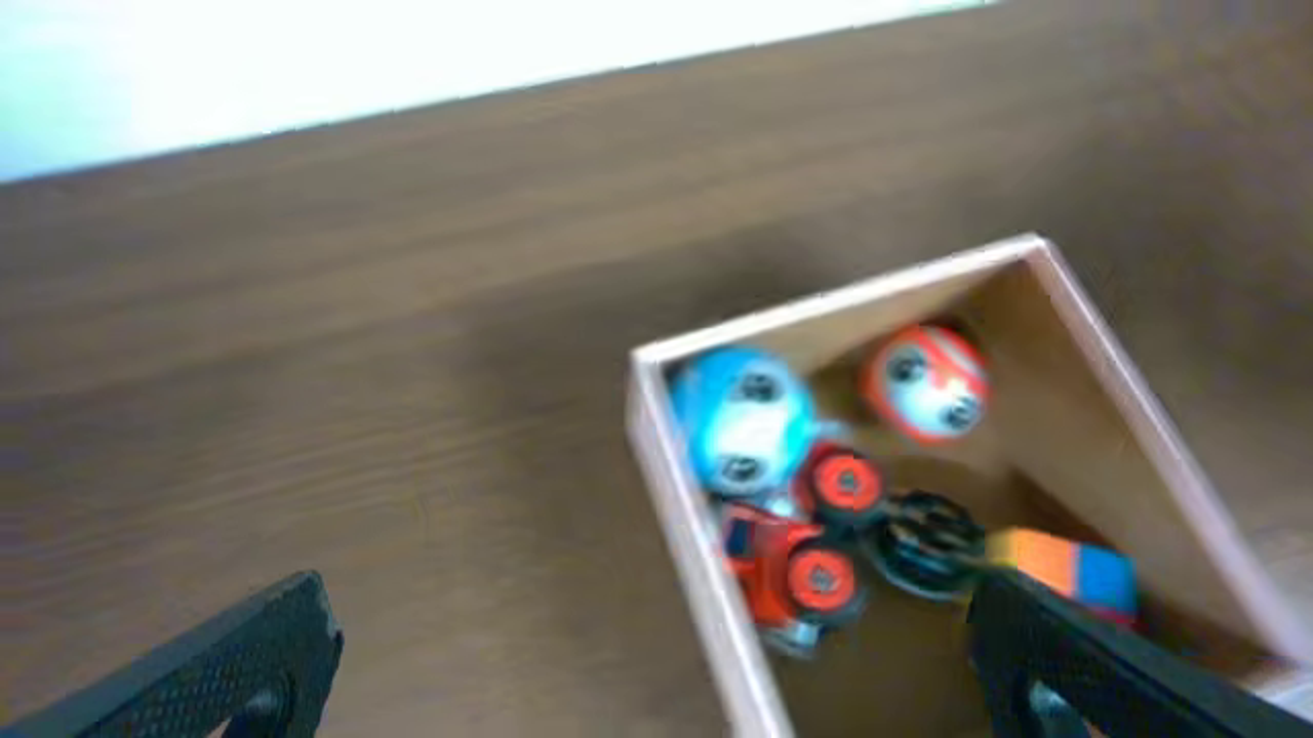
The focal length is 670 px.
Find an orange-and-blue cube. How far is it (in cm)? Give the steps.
Pixel: (1088, 572)
Opposite edges: (1001, 532), (1136, 598)
Span in the image = sqrt((1136 - 1001)^2 + (598 - 532)^2) = 150 px
Physical span: about 6.2 cm
Distance = focal length * physical span / span in the image = 670 * 6.2 / 150 = 27.7 cm
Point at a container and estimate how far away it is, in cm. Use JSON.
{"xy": [1073, 464], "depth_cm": 30.6}
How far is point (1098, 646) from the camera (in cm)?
6.9
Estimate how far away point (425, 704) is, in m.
0.299
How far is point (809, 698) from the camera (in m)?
0.306
